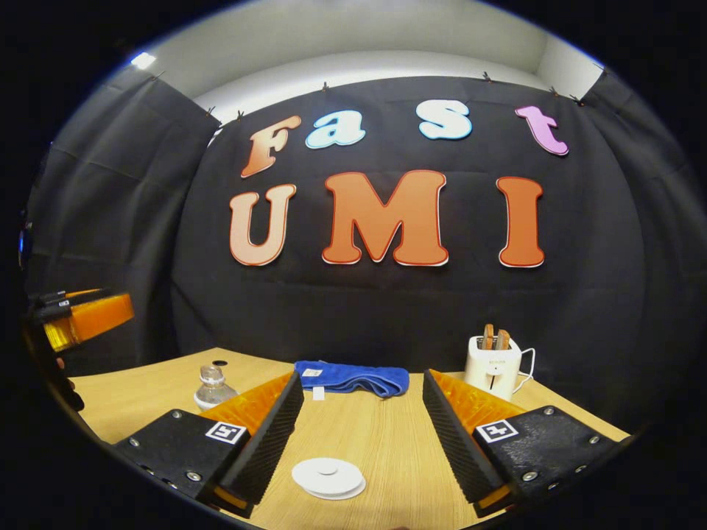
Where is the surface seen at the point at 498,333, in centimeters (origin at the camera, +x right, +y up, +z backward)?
(36.2, -19.1, -47.9)

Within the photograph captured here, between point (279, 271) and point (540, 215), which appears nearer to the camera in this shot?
point (540, 215)

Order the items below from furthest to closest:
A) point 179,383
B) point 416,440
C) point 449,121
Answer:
point 449,121 → point 179,383 → point 416,440

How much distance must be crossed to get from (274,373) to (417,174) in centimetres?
80.9

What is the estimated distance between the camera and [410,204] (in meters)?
0.621

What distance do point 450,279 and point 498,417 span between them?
0.545m

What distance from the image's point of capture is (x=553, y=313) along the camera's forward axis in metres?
0.470

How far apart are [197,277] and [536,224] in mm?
1236

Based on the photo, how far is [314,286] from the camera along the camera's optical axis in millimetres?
690

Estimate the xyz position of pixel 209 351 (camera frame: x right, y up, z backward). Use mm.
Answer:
(-576, -382, -740)

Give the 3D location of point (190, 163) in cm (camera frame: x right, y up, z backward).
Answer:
(-89.9, 64.1, -93.1)

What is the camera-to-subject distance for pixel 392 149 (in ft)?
2.198

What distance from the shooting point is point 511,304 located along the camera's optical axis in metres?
0.523

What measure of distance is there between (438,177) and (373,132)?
1.068 ft

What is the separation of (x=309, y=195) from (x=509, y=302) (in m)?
0.710

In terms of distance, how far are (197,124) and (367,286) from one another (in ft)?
4.937

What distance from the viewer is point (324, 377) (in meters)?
0.572

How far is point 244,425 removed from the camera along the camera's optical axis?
7.3 cm

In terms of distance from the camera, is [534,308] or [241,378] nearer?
[534,308]

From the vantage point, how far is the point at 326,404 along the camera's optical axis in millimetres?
462

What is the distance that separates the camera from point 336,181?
70.0 cm

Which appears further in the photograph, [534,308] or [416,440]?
[534,308]

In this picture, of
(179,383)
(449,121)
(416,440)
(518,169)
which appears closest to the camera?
(416,440)
